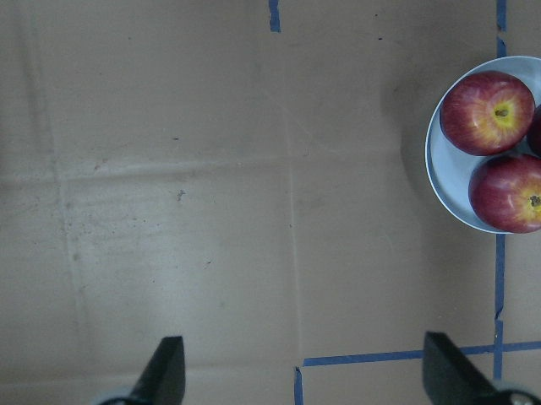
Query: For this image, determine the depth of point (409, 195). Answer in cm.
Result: That's 43.2 centimeters.
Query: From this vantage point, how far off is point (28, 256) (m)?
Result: It's about 0.440 meters away.
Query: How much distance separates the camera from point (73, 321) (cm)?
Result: The depth is 45.1 centimeters.
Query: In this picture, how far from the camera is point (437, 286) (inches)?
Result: 17.6 inches from the camera.
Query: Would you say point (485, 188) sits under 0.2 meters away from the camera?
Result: No
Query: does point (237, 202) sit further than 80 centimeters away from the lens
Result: No
